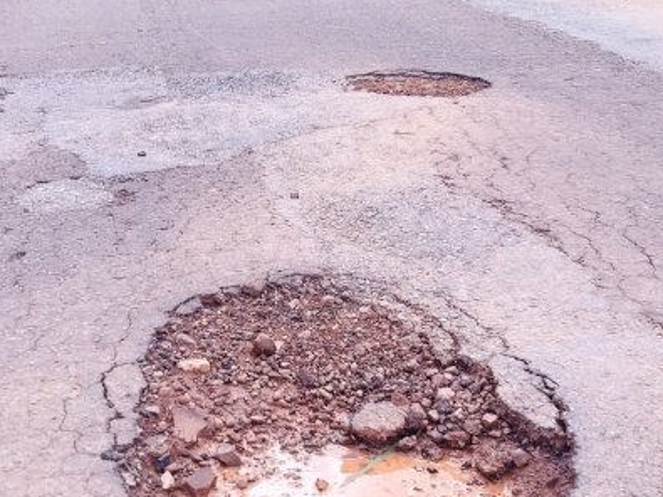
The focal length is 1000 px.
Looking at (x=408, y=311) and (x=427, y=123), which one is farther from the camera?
(x=427, y=123)

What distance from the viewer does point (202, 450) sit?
6.55ft

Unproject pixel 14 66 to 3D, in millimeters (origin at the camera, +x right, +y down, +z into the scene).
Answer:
(-1661, -953, 5156)

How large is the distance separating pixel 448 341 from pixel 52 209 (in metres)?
1.48

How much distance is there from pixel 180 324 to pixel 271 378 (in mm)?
312

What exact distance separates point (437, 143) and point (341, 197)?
667 millimetres

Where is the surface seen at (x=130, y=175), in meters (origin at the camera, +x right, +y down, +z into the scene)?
(-0.71, -0.26, 3.49)

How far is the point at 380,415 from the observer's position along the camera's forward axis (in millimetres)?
2112

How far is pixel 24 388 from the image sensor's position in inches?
84.1

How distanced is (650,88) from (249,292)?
9.03ft

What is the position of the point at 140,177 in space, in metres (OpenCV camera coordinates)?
(-0.67, -0.25, 3.47)

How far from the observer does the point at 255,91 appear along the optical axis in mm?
4582

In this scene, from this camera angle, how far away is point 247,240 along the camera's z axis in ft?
9.56

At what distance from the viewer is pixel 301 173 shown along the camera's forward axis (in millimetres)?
3491

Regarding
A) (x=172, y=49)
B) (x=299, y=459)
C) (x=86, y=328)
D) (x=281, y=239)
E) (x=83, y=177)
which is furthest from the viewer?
(x=172, y=49)

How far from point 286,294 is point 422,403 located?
1.93 feet

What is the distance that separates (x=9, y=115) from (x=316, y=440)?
107 inches

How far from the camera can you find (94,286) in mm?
2636

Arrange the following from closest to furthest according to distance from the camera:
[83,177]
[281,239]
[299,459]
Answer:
[299,459] < [281,239] < [83,177]

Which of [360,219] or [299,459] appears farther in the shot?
[360,219]

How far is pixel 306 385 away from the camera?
2.24 m

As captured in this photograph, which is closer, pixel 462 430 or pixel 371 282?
pixel 462 430

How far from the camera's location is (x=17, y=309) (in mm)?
2506
